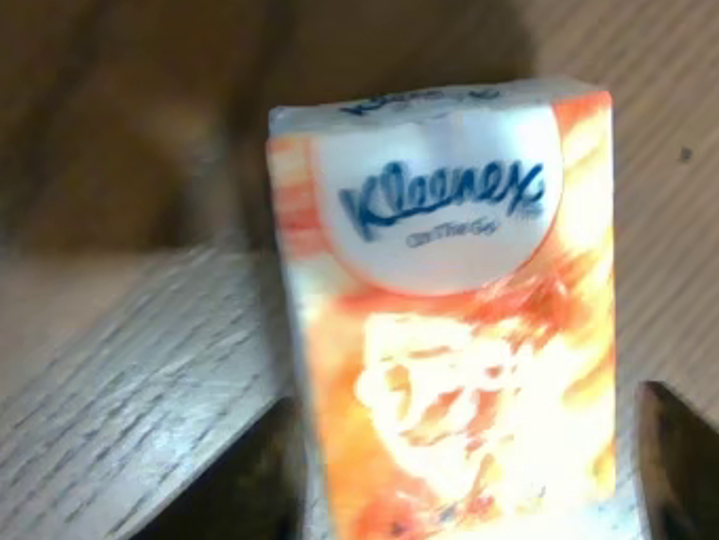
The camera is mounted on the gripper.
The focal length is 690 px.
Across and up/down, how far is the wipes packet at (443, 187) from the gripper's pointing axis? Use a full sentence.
In the gripper frame, pointing the fingers straight at the wipes packet at (443, 187) calls for a shift of 0.002 m to the left and 0.034 m up.
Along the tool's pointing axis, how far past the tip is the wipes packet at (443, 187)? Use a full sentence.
The along-axis distance from the fingertips to the wipes packet at (443, 187) works out to 0.012 m.
